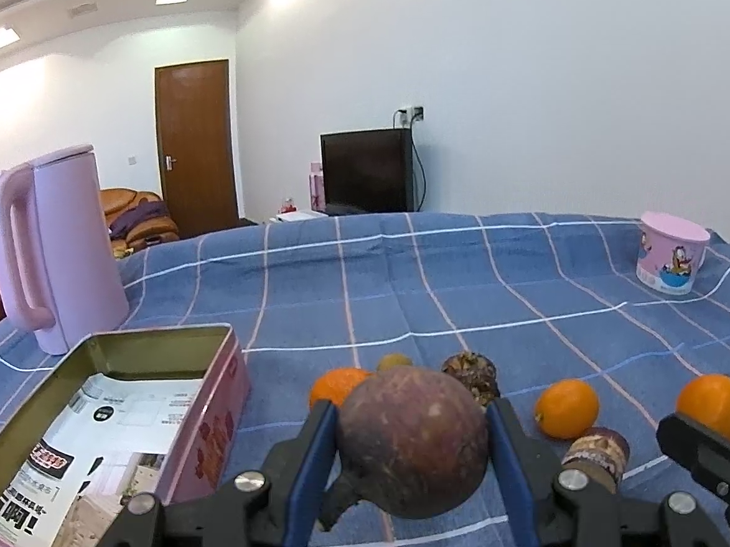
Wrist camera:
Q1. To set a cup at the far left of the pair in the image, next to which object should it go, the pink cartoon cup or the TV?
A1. the TV

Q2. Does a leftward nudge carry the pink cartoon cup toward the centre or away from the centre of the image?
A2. toward the centre

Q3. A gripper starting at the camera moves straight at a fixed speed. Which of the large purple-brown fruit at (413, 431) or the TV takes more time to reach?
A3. the TV

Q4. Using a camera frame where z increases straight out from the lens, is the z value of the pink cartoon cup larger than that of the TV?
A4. no

